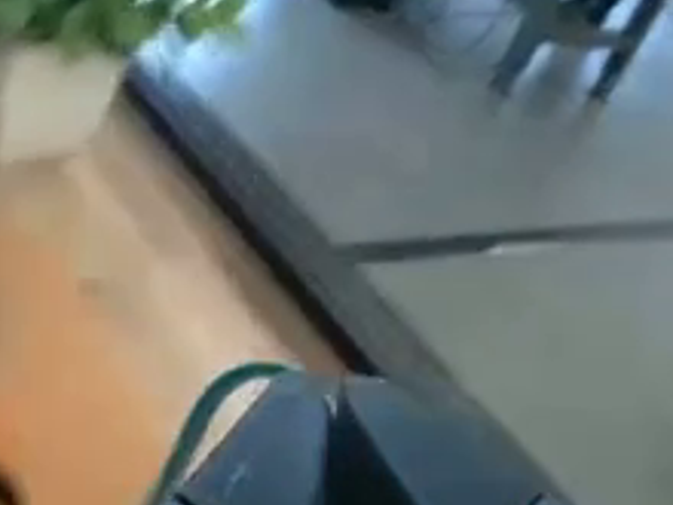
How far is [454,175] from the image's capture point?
2827 mm

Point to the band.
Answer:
(206, 405)

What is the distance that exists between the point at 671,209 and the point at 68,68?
2.98 m

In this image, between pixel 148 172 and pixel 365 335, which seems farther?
pixel 148 172

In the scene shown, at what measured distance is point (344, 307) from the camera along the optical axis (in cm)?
45.7

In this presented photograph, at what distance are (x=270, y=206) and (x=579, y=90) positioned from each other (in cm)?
356.6

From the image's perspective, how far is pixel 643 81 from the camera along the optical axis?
424.5 centimetres

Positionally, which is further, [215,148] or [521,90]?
[521,90]

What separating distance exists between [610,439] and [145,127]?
1713 mm

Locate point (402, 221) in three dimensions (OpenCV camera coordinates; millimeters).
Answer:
(158, -77, 2510)

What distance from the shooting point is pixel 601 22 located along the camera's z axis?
3.76m

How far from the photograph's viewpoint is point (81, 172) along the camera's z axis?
49.6cm

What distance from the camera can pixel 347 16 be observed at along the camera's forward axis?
11.917ft

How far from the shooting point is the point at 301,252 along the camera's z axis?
1.574 ft

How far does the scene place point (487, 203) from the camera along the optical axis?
2.77 m

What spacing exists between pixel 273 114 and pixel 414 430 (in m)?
2.71

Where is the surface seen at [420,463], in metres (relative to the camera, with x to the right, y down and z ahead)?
(0.007, 0.017, 0.084)

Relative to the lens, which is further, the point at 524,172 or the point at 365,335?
the point at 524,172
